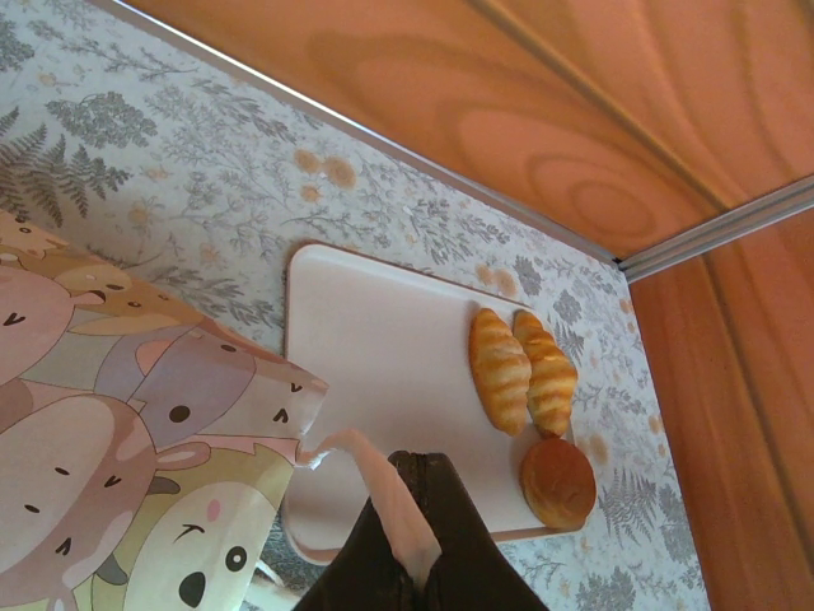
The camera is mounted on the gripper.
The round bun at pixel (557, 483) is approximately 8cm in width.
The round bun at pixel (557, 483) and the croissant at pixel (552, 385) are 11cm apart.
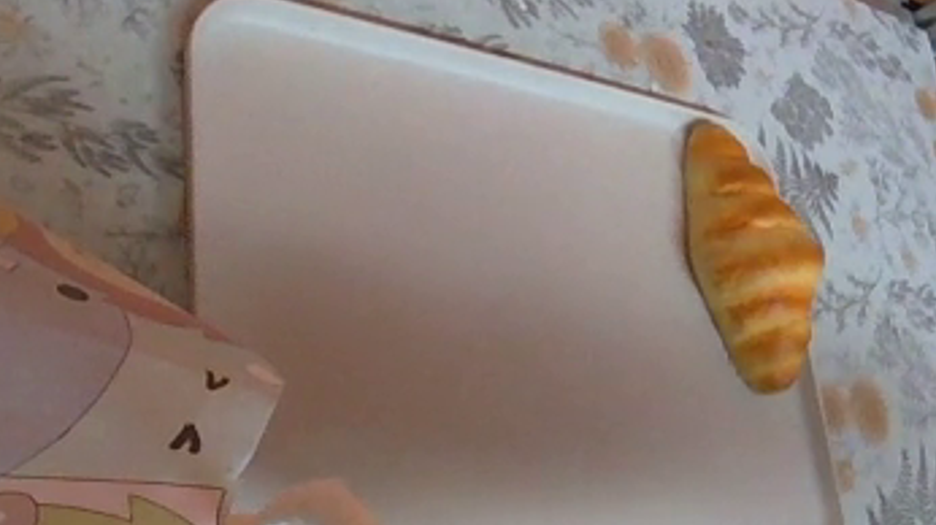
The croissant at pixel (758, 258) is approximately 6cm in width.
